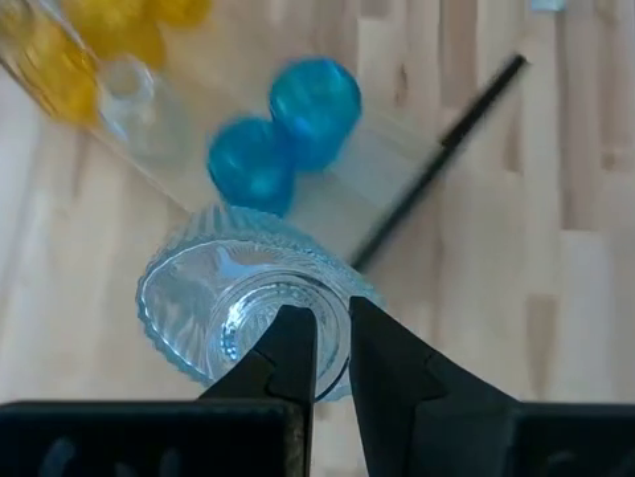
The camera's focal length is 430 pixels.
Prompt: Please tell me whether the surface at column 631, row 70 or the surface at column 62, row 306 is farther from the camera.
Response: the surface at column 631, row 70

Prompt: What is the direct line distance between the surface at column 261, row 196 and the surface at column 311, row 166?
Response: 74 millimetres

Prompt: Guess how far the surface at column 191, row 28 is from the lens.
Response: 409 millimetres

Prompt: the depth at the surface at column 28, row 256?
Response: 395 millimetres

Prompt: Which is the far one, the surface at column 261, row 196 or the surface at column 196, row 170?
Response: the surface at column 196, row 170

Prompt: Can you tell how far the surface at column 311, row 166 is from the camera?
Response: 359 millimetres

